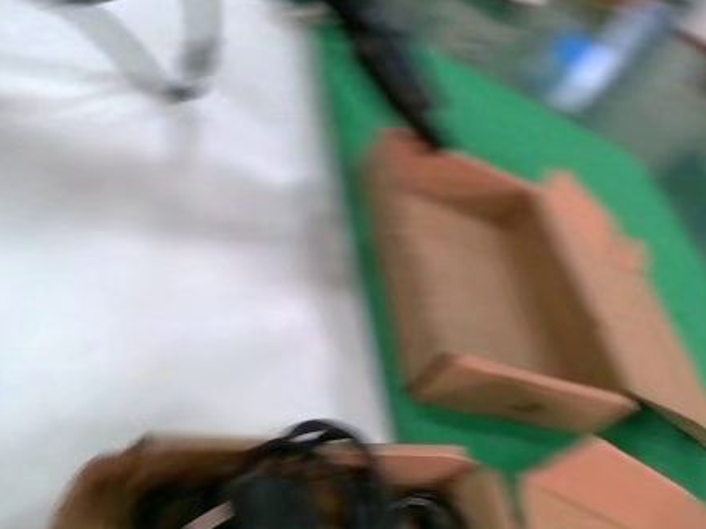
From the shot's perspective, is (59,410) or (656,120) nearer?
(59,410)

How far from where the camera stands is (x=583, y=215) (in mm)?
655

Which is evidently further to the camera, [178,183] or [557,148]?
[557,148]

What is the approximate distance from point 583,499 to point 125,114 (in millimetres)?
433

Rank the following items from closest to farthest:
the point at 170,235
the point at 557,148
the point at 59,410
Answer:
the point at 59,410 < the point at 170,235 < the point at 557,148

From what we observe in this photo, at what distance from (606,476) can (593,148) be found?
65.6 cm

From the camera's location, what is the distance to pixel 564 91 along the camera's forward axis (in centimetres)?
365.1

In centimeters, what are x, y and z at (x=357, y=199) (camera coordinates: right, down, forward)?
(0.4, -5.5, 55.6)

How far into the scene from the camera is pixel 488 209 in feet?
2.051

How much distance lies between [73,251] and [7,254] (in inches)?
1.42

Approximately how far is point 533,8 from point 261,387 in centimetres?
489.1

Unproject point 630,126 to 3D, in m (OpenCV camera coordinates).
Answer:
(1.648, -0.815, 3.731)

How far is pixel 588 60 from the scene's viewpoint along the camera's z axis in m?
4.301

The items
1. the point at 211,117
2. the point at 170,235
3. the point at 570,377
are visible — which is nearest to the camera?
the point at 170,235

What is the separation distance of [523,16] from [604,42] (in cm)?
76.7

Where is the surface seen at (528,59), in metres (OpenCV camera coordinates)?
(1.103, -1.284, 4.009)

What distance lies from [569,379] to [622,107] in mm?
3847

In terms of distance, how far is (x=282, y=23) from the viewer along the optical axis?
0.753 m

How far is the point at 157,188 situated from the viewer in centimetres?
46.7

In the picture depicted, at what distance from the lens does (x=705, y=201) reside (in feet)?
11.186

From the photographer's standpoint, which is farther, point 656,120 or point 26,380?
point 656,120

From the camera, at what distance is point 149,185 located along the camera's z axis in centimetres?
46.3

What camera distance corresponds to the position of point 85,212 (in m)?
0.417
